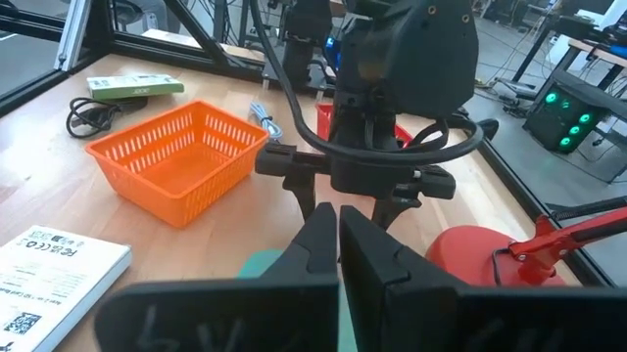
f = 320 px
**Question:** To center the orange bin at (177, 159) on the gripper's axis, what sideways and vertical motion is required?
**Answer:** left 17.5 cm and down 6.4 cm

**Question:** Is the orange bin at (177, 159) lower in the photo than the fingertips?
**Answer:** no

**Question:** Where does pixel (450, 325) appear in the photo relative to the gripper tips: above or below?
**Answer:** below

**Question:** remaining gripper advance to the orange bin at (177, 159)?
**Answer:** 27.4 cm

